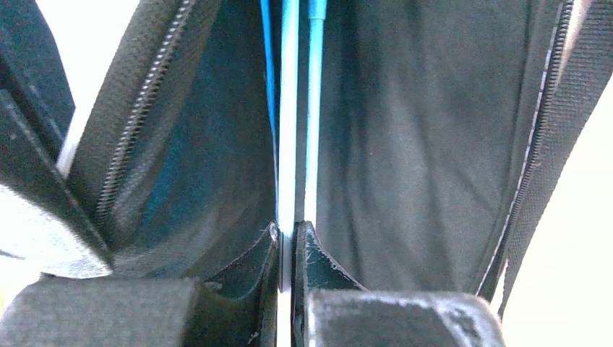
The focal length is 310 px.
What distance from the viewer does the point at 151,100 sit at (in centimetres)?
8.3

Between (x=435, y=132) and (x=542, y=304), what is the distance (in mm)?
133

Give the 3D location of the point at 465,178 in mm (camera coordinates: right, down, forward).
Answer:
(91, 1, 183)

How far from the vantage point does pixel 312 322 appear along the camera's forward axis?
32mm

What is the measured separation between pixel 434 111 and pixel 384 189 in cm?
5.9

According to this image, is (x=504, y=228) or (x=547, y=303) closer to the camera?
(x=504, y=228)

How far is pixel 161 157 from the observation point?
0.103 metres

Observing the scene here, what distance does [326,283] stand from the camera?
8.2 cm

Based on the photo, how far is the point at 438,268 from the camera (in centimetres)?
19.8

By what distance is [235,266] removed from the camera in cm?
9.3

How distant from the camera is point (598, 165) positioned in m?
0.168

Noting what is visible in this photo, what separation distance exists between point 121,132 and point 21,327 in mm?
61

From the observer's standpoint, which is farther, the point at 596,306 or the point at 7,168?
the point at 596,306

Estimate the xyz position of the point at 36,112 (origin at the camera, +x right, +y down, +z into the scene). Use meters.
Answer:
(-0.063, -0.015, 0.071)

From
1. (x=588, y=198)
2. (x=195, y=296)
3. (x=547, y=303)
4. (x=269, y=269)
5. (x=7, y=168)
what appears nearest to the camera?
(x=195, y=296)

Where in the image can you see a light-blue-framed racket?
[289, 130]

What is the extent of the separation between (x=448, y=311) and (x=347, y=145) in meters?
0.192

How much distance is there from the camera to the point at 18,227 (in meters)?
0.077
